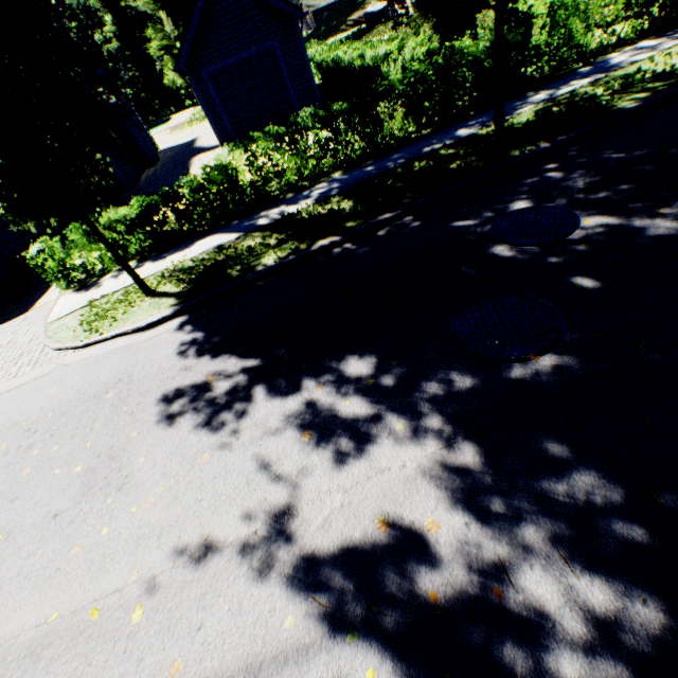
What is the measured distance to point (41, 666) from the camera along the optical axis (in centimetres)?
283

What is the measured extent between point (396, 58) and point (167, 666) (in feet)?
55.5

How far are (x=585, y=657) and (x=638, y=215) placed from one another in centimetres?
493

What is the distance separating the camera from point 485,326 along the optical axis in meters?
3.92

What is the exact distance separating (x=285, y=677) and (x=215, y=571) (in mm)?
985

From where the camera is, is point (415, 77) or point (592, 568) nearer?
point (592, 568)

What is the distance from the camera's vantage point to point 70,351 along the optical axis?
6.62 m

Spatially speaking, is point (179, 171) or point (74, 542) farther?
point (179, 171)

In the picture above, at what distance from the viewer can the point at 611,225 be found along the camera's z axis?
4.47 metres

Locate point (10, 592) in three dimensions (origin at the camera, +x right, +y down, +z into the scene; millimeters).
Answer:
(-3290, 2538, 3391)

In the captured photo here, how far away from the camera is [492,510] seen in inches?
103

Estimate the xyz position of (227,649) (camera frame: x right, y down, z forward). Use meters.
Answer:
(-0.83, 2.31, 2.52)

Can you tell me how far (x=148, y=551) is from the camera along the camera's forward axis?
3.25 m

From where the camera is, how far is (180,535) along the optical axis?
3264mm

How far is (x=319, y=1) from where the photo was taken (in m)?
70.8

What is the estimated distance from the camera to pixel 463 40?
901cm

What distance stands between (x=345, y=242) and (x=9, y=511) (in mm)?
6151

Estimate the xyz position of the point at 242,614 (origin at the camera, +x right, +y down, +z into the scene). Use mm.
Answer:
(-756, 2153, 2645)

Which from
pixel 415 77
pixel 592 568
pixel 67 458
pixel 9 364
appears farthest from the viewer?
pixel 415 77

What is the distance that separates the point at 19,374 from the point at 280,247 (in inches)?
221

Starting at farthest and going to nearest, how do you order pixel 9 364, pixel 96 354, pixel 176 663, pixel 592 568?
pixel 9 364
pixel 96 354
pixel 176 663
pixel 592 568

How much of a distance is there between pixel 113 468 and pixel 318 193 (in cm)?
700

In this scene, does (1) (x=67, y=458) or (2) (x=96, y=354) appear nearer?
(1) (x=67, y=458)
